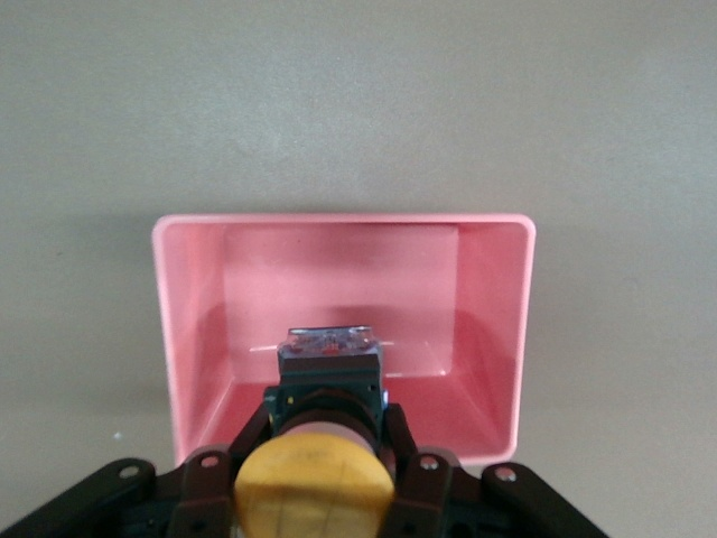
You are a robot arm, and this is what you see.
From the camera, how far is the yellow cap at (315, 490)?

3.9 inches

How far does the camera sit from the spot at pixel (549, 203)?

9.5 inches

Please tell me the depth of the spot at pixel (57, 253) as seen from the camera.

8.7 inches

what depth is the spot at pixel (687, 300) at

10.4 inches

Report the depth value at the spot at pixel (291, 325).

9.5 inches

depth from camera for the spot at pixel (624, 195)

9.7 inches

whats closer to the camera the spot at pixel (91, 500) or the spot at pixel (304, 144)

The spot at pixel (91, 500)

